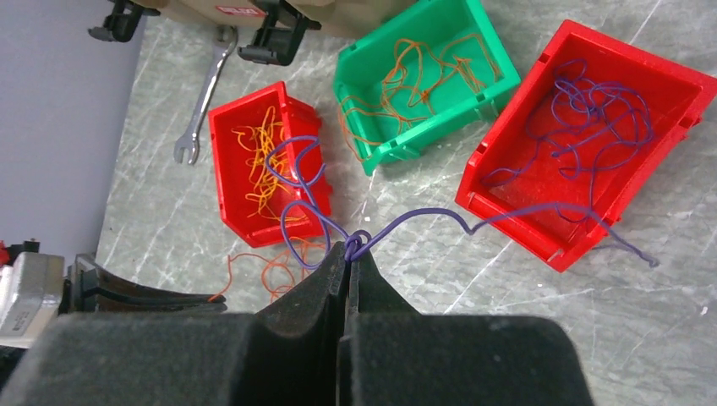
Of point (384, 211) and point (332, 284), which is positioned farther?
point (384, 211)

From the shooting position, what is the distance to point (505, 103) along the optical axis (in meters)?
0.345

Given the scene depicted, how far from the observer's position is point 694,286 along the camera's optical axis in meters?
0.318

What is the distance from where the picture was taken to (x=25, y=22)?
53.9cm

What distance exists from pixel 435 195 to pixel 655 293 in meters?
0.222

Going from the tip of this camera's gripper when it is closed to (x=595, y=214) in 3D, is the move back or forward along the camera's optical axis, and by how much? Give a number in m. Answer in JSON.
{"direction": "forward", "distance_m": 0.161}

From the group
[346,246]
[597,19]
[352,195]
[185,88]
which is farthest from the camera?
[185,88]

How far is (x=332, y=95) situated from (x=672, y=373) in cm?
45.6

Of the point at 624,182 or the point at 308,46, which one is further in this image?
the point at 308,46

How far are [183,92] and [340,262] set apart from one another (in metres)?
0.593

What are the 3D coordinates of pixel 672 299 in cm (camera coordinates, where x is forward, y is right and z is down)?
(32.4, 27.5, 8.8)

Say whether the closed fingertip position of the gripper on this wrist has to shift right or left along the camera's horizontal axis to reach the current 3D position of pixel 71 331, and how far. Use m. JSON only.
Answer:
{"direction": "left", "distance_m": 0.020}

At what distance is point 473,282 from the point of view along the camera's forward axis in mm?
396

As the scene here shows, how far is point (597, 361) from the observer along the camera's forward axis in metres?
0.346

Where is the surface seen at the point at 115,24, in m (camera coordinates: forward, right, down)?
(0.449, -0.309, -0.218)

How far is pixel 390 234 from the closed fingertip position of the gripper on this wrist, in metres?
0.292

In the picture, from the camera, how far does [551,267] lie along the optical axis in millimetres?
365

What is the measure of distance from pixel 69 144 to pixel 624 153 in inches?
31.79

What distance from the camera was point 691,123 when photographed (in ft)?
0.857

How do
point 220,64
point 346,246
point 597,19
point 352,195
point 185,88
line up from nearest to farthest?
point 346,246 → point 597,19 → point 352,195 → point 220,64 → point 185,88

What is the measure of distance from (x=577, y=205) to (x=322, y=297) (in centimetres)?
34.5

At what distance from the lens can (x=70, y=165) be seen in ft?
2.093

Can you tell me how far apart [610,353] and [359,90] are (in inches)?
14.75

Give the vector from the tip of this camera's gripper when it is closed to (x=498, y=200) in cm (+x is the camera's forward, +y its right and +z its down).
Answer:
(22.7, 14.3, -2.0)

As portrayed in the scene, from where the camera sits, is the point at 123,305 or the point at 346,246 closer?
the point at 346,246

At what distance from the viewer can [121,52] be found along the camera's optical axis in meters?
0.655

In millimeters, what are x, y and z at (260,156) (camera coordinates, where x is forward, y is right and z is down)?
(495, -141, -61)
